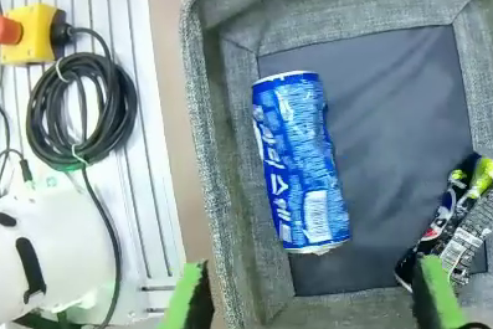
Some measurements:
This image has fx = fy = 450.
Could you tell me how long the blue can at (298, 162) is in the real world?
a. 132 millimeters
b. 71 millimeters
a. 132 millimeters
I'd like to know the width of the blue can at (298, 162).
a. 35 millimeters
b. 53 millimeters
b. 53 millimeters
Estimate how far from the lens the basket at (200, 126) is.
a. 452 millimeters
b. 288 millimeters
b. 288 millimeters
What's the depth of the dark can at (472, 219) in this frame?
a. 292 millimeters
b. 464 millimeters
a. 292 millimeters
